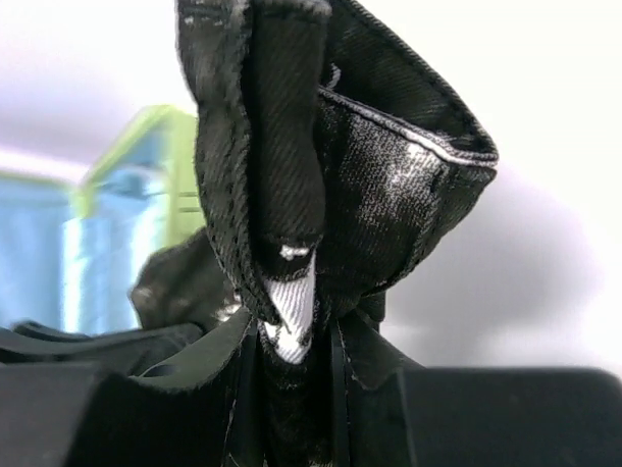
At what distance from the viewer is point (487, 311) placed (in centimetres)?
27.9

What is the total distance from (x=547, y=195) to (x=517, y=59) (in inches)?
4.23

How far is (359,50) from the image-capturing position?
3.54 inches

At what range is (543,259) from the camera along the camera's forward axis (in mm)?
255

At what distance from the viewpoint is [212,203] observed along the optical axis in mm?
80

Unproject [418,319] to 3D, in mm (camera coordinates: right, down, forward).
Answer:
(87, 70, 323)

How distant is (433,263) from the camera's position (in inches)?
12.49

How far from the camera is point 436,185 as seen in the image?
88 mm

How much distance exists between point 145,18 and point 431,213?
58.2 centimetres

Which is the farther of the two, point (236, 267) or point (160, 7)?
point (160, 7)

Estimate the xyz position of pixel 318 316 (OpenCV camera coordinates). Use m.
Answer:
(0.002, 0.020, 0.098)

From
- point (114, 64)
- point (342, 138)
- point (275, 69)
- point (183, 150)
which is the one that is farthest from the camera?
point (114, 64)

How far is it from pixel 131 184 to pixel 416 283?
0.55m

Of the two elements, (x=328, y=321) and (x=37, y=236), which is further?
(x=37, y=236)

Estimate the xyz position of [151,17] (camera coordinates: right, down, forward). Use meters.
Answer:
(-0.212, -0.286, 0.535)

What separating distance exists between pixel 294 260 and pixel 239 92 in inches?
1.26

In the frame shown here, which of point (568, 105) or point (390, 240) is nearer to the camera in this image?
point (390, 240)

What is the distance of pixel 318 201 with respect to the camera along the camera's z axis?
0.08 m

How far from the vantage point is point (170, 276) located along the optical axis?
0.901 feet

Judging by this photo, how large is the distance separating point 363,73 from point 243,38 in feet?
0.11

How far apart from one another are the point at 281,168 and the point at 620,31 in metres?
0.28

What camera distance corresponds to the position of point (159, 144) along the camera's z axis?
1.705 ft

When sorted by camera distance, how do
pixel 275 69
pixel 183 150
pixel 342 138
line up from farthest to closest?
pixel 183 150, pixel 342 138, pixel 275 69
